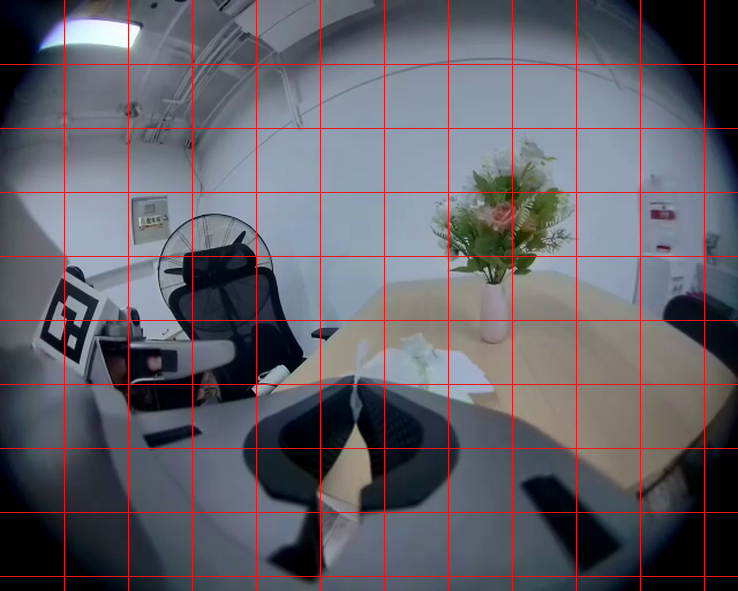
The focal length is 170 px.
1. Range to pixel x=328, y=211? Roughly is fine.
around 1.07 metres
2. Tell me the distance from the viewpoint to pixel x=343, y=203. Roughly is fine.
around 1.01 metres
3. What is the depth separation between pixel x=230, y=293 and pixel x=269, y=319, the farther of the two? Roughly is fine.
around 0.12 metres
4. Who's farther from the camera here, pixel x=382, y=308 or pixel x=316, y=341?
pixel x=316, y=341
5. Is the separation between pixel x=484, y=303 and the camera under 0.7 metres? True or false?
true
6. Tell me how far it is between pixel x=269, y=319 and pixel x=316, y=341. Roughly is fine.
around 0.72 metres
